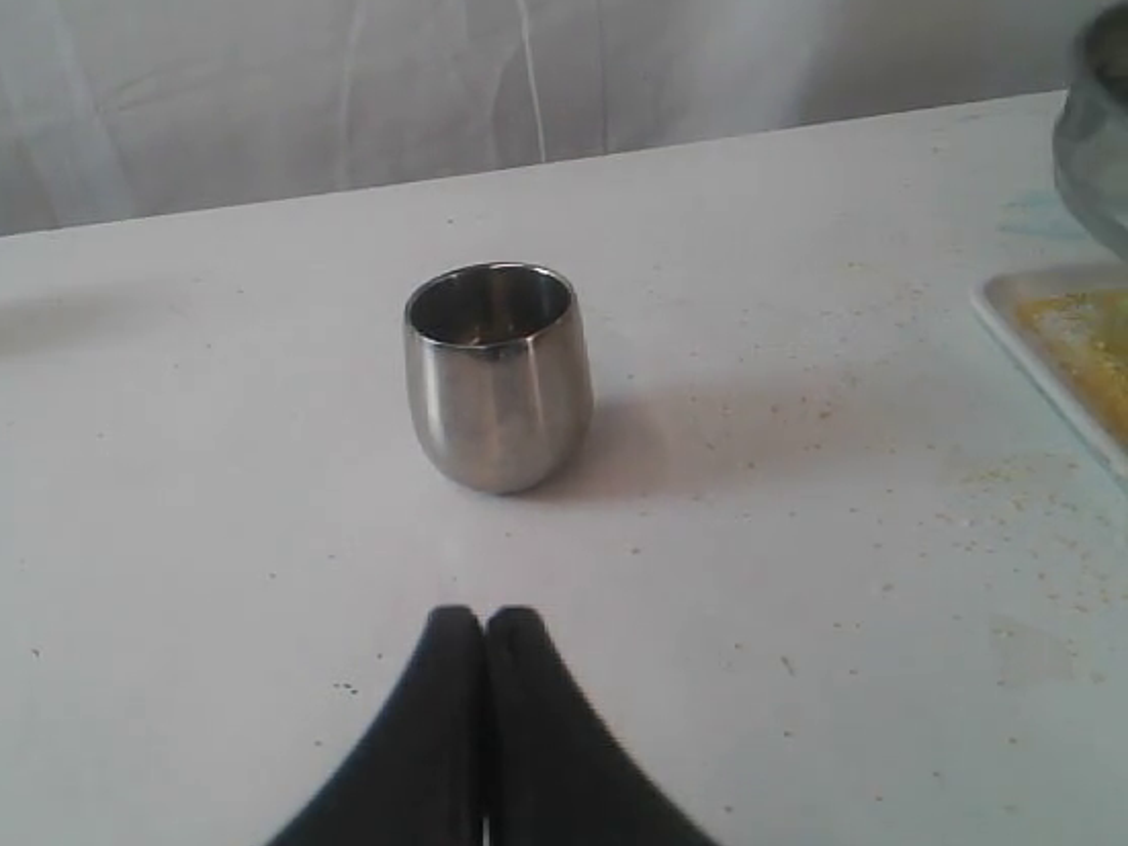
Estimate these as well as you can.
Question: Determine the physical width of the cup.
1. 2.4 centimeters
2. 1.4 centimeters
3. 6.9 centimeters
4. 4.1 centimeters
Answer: 3

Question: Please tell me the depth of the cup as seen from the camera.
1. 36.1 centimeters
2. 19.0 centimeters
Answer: 1

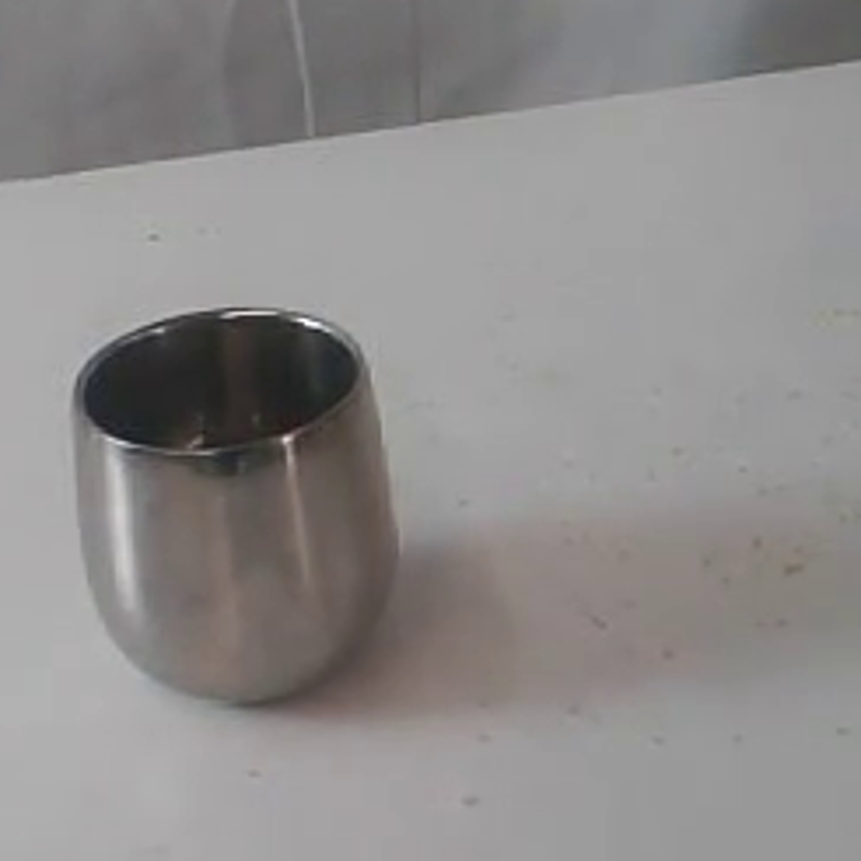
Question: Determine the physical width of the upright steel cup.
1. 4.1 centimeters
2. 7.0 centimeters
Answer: 2

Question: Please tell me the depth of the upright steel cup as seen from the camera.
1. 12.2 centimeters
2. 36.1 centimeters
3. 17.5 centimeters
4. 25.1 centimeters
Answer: 2

